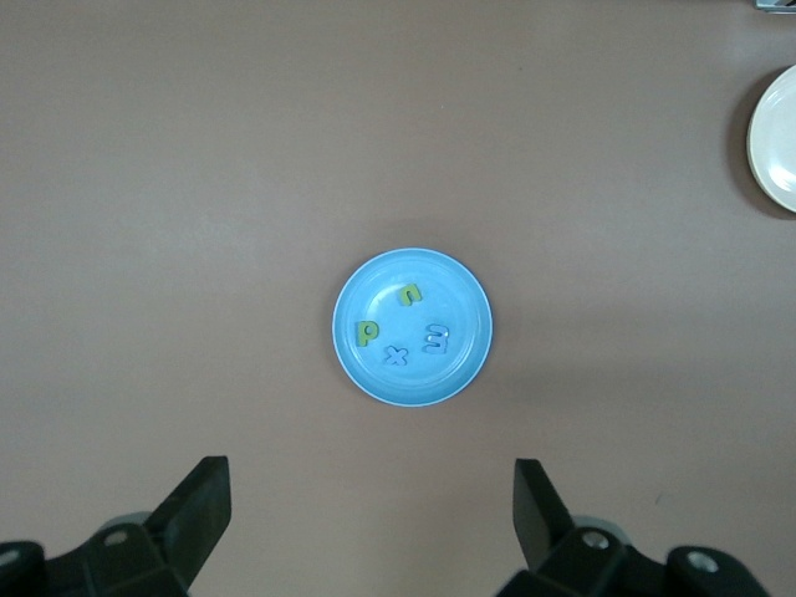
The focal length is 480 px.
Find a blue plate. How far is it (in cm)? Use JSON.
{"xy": [413, 316], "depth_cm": 62.1}
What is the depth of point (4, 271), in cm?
60.5
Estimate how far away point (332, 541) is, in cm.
64.6
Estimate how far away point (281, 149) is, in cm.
60.6
